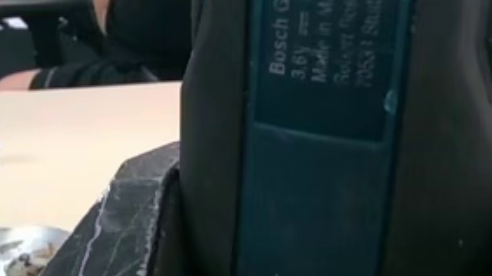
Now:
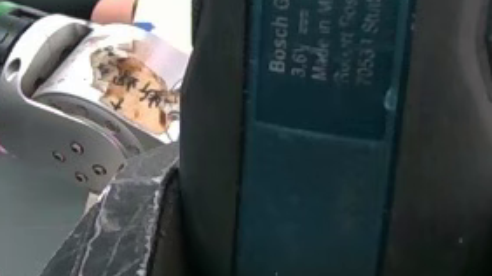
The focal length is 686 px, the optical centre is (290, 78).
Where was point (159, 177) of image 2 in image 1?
on the gripper
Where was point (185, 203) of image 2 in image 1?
on the gripper
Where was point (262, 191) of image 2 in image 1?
on the gripper
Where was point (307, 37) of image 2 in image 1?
moved
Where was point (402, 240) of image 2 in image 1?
on the gripper
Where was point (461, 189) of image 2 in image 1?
on the gripper
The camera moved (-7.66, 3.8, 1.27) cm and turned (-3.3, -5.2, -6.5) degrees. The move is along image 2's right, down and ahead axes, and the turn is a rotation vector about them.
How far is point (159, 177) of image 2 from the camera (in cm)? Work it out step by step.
Same point in image 1: it moves with the camera, so can't triangulate
Estimated depth ≈ 7.8 cm
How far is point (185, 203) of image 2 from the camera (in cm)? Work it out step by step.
Same point in image 1: it moves with the camera, so can't triangulate
Estimated depth ≈ 7.5 cm
